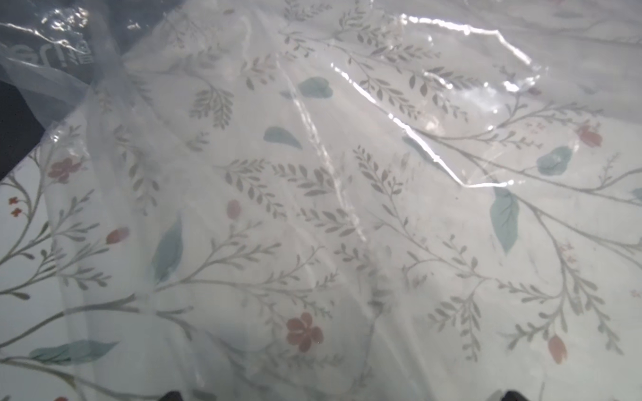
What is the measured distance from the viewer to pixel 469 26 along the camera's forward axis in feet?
0.775

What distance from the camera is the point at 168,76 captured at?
0.200m

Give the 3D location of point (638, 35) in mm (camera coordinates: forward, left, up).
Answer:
(241, -248, 120)

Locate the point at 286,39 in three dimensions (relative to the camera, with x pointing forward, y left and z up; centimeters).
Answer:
(22.1, 2.2, 9.9)

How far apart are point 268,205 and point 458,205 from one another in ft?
0.314

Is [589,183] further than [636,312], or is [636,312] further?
[589,183]

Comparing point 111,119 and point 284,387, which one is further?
point 111,119

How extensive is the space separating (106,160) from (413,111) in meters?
0.167

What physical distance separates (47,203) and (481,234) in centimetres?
20.3

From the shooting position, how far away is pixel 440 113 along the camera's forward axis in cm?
19.2

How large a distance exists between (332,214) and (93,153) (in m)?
0.123

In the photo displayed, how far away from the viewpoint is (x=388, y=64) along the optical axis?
0.696 ft

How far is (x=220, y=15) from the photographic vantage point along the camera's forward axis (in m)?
0.233

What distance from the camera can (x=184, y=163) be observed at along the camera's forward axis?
0.167m

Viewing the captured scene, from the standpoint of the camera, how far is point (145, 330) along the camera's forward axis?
0.125 m

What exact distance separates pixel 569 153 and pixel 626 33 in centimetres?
14.6

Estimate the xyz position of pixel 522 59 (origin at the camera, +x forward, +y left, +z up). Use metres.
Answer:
(0.220, -0.141, 0.091)

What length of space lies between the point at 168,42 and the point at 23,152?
9.9 cm

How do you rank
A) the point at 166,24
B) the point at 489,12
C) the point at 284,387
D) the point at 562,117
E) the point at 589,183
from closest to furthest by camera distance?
1. the point at 284,387
2. the point at 589,183
3. the point at 562,117
4. the point at 166,24
5. the point at 489,12

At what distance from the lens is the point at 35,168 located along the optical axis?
16.3 cm

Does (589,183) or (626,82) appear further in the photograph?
(626,82)

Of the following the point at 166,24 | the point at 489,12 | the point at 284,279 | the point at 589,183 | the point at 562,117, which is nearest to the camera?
the point at 284,279

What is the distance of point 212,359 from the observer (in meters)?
0.120
